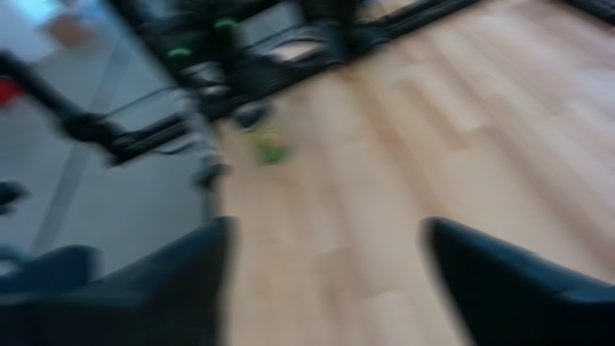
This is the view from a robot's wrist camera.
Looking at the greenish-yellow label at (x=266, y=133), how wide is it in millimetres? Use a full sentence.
A gripper closing on the greenish-yellow label at (x=266, y=133) needs an opening of about 60 millimetres.
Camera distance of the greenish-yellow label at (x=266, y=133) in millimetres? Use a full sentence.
The greenish-yellow label at (x=266, y=133) has a depth from the camera of 532 millimetres.
